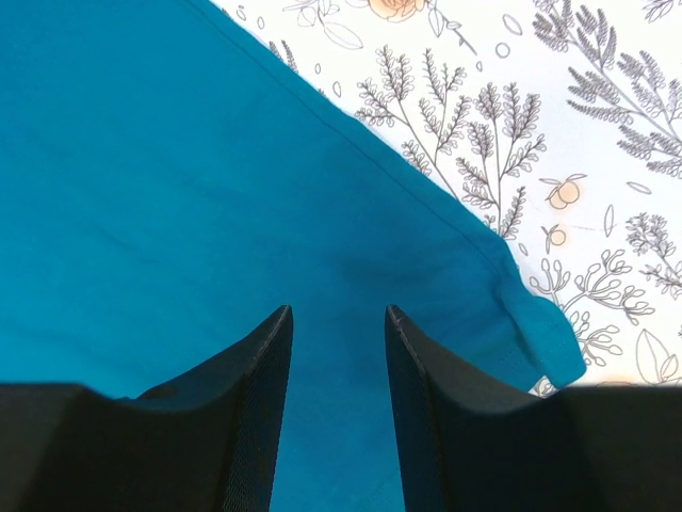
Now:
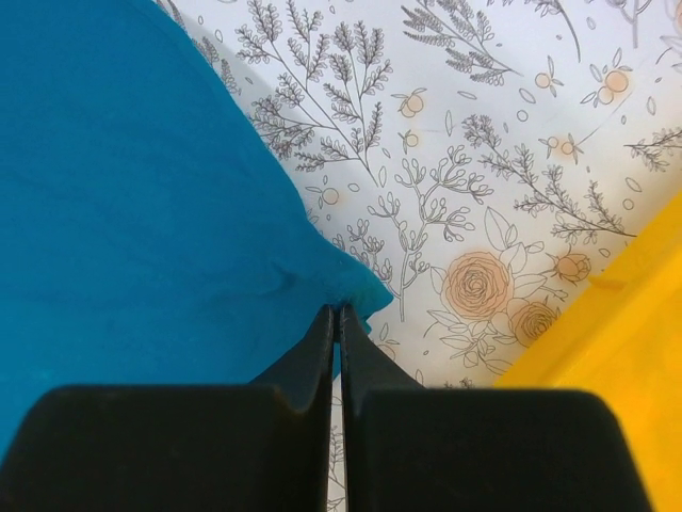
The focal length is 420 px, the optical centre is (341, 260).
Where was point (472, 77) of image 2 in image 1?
[650, 165]
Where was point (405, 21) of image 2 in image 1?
[571, 87]
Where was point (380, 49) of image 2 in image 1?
[534, 121]
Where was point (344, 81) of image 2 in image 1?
[483, 157]
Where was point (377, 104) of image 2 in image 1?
[520, 188]
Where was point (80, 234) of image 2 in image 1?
[161, 302]
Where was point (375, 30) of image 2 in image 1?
[531, 96]
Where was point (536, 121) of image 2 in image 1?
out of view
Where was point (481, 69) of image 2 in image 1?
[663, 156]
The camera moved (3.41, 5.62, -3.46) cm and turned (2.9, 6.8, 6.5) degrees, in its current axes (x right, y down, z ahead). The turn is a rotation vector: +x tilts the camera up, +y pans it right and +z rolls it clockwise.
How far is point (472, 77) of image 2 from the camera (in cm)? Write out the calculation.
Same point in image 1: (650, 165)
Lens distortion: small
Without the rotation = (650, 165) rotated by (-2.9, -6.8, -6.5) degrees = (566, 164)
Disparity in x = 566 - 472 = 94 px
Pixels from centre = 566 - 341 = 225 px
Depth = (focal length * move right - pixels from centre * move ahead) / disparity = (420 * 3.41 - 225 * (-3.46)) / 94 = (1432.2 - (-778.5)) / 94 = 2210.7 / 94 = 23.5 cm
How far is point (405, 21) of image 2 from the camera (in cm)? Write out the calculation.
Same point in image 1: (571, 87)
Lens distortion: small
Without the rotation = (571, 87) rotated by (-2.9, -6.8, -6.5) degrees = (488, 99)
Disparity in x = 488 - 405 = 83 px
Pixels from centre = 488 - 341 = 147 px
Depth = (focal length * move right - pixels from centre * move ahead) / disparity = (420 * 3.41 - 147 * (-3.46)) / 83 = (1432.2 - (-508.62)) / 83 = 1940.82 / 83 = 23.4 cm
